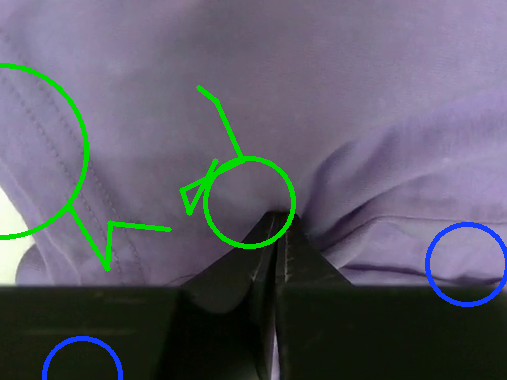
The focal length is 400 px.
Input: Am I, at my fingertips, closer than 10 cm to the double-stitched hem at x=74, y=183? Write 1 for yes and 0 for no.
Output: 1
